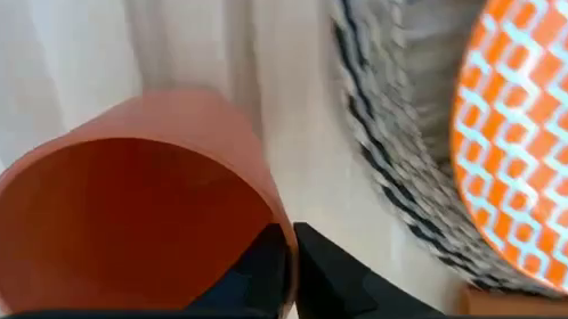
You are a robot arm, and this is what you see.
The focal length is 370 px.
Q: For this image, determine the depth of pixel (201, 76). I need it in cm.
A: 14.6 centimeters
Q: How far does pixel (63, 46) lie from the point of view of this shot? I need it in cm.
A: 13.9 centimeters
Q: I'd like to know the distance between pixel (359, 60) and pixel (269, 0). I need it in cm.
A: 3.9 centimeters
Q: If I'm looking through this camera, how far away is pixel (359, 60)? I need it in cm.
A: 14.0 centimeters
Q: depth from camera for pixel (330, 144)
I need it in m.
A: 0.158 meters
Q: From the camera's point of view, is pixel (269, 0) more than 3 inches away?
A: yep
